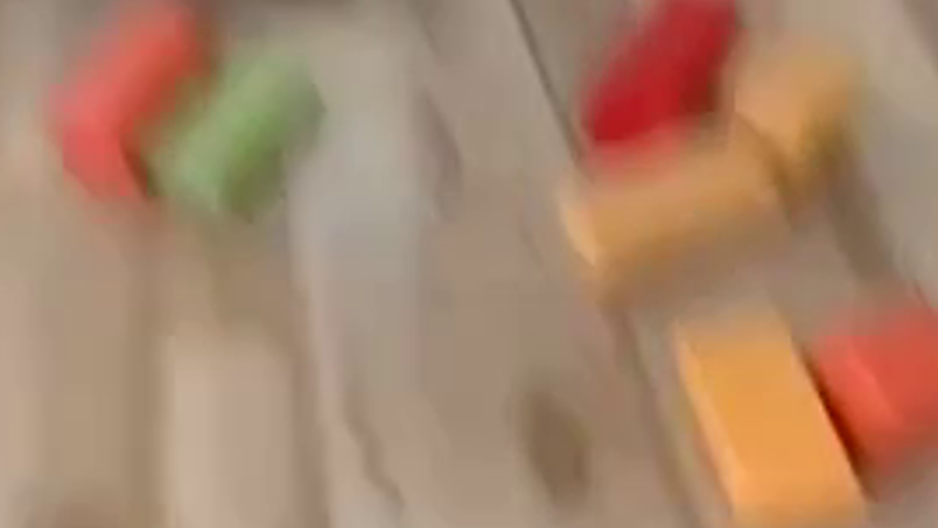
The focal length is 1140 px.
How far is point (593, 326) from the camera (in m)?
0.34
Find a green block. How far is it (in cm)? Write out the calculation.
Pixel: (229, 141)
Edge pixels: (191, 106), (284, 162)
Size in pixels = √((284 - 191)² + (162 - 106)²) = 109 px
True size ≈ 3.6 cm
Depth = focal length · true size / size in pixels = 1140 · 3.6 / 109 = 37.7 cm
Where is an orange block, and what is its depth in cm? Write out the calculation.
Pixel: (757, 410)
Edge pixels: (709, 448), (820, 403)
Size in pixels = √((820 - 709)² + (448 - 403)²) = 120 px
True size ≈ 3.1 cm
Depth = focal length · true size / size in pixels = 1140 · 3.1 / 120 = 29.4 cm
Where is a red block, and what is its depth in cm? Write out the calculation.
Pixel: (649, 96)
Edge pixels: (624, 40), (715, 92)
Size in pixels = √((715 - 624)² + (92 - 40)²) = 105 px
True size ≈ 3.3 cm
Depth = focal length · true size / size in pixels = 1140 · 3.3 / 105 = 35.8 cm
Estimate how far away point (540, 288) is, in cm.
34.7
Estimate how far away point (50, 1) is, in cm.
44.6
